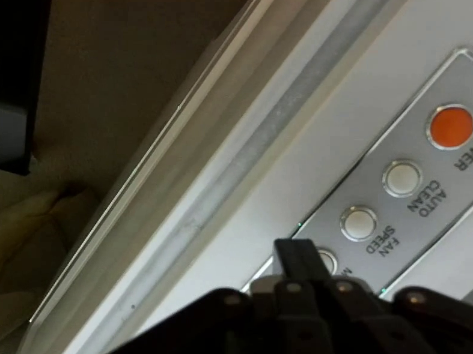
(1) Across the image, toward the FAN SPEED button at pixel (359,223), which way does the orange POWER button at pixel (452,127) need to go? Left or right?
Solution: left
(2) At a 30 mm opening, is the FAN SPEED button at pixel (359,223) too wide for the gripper fingers?
Solution: no
(3) When the FAN SPEED button at pixel (359,223) is moved to the orange POWER button at pixel (452,127), is the motion up or down in the image?
Solution: up
